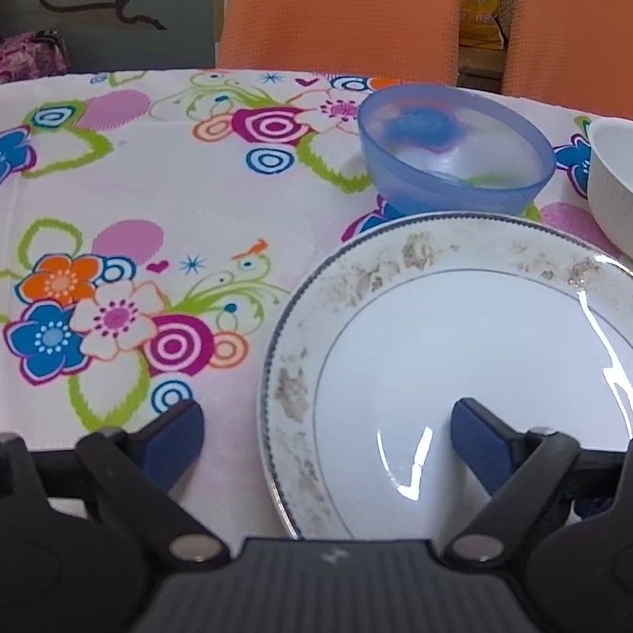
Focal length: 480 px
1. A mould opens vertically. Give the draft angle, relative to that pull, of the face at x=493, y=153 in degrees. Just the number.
38
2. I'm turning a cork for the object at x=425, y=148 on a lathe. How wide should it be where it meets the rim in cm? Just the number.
9
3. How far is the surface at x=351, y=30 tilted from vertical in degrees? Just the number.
16
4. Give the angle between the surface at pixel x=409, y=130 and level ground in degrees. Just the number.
65
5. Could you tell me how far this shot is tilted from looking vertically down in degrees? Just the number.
38
